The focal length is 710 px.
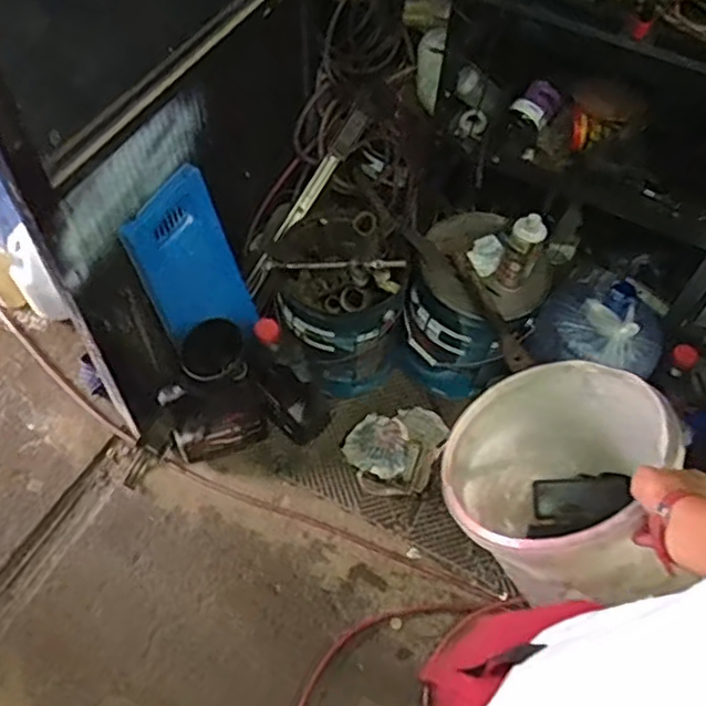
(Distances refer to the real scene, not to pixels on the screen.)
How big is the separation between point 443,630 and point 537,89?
1.120m

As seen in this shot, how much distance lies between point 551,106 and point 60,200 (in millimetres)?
937

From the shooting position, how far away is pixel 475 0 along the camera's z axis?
3.822 ft

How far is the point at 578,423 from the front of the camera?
41.42 inches

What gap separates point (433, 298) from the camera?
1.490m

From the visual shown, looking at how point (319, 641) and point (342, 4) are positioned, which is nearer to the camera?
point (319, 641)

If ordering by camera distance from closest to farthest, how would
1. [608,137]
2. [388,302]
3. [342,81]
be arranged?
[608,137] < [388,302] < [342,81]

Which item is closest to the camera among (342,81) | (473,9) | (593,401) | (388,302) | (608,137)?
(593,401)

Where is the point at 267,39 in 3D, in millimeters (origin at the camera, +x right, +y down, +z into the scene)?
(-178, -652, 1470)

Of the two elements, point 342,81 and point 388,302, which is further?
point 342,81

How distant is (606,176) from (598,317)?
28.4 cm

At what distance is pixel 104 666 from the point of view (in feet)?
4.697

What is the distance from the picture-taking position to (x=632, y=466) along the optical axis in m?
1.075

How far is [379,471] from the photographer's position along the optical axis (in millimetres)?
1637

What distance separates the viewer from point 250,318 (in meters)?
1.540

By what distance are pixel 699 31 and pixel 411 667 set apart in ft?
4.130

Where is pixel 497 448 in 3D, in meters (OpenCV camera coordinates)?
(0.220, 0.146, 1.078)

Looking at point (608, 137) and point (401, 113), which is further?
point (401, 113)

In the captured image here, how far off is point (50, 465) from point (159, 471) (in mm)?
259

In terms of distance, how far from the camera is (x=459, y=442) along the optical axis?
983mm

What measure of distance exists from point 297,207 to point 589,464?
96.3 cm

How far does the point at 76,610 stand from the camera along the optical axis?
1487 millimetres

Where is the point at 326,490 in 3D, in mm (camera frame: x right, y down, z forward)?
(-59, 314, 1612)
